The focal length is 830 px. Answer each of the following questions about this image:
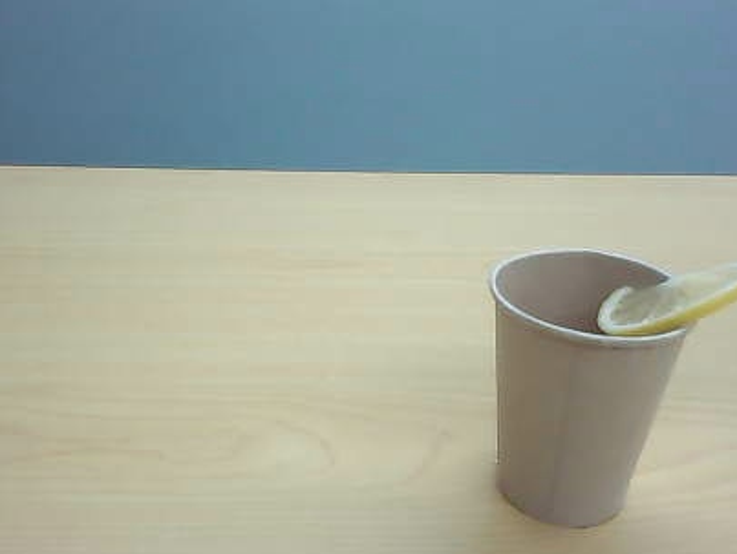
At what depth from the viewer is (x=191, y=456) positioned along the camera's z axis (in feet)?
1.208

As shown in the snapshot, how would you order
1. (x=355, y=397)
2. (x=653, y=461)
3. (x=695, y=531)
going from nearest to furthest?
(x=695, y=531) < (x=653, y=461) < (x=355, y=397)

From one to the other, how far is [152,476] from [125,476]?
12mm

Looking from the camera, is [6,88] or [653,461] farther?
[6,88]

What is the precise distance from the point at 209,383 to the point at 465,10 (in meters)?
0.408

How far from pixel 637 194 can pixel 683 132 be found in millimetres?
87

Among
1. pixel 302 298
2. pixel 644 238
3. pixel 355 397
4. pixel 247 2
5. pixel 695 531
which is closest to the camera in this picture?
pixel 695 531

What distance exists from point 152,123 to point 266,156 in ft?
0.328

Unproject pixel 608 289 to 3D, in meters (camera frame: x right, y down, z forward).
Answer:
(0.098, 0.005, 0.344)

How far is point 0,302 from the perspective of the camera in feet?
1.626

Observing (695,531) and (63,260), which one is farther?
(63,260)

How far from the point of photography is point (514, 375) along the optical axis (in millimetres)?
311

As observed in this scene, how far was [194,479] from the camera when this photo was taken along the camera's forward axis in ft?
1.161

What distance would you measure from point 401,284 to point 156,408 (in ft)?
0.623

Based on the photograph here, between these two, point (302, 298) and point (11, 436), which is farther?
point (302, 298)

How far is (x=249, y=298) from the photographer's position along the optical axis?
0.508 meters

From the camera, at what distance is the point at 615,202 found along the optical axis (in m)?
0.670

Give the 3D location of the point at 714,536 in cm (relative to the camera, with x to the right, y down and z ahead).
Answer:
(13.7, 10.3, 33.0)

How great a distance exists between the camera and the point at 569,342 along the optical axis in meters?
0.287

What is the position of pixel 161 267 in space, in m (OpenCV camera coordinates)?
(-0.136, -0.006, 0.543)

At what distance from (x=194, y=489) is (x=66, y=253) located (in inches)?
10.67

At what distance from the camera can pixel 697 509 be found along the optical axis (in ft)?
1.132

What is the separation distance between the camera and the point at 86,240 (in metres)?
0.581
